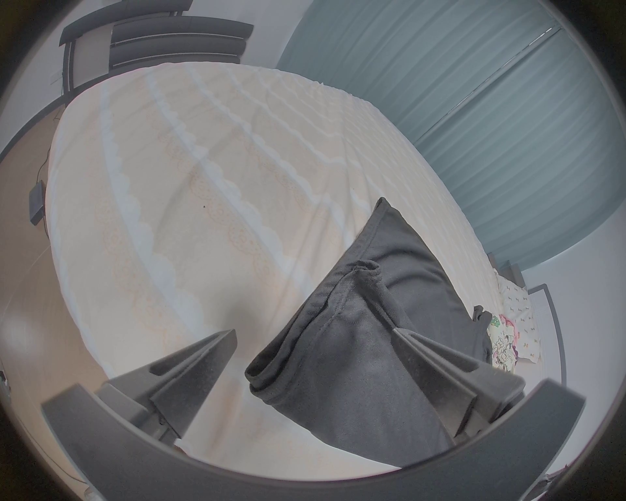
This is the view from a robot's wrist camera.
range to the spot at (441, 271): 26.2 cm
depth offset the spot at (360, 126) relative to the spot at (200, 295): 34.0 cm
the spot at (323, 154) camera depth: 23.1 cm
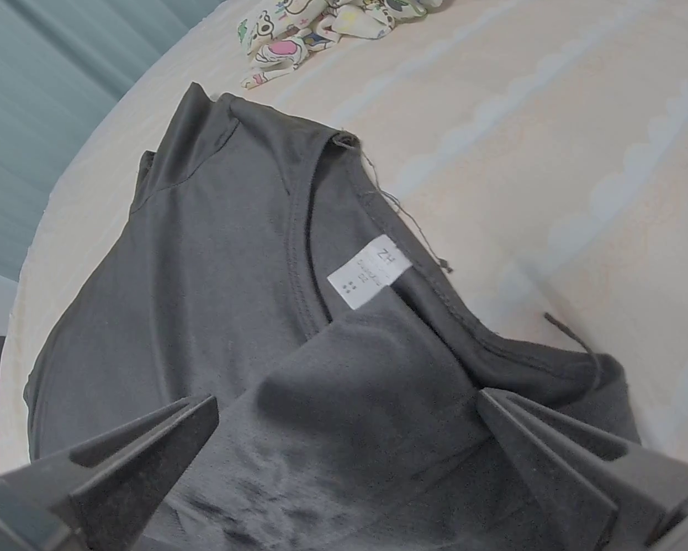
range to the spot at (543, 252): 10.3 cm
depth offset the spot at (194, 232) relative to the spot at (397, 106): 3.6 cm
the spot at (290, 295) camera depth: 14.4 cm
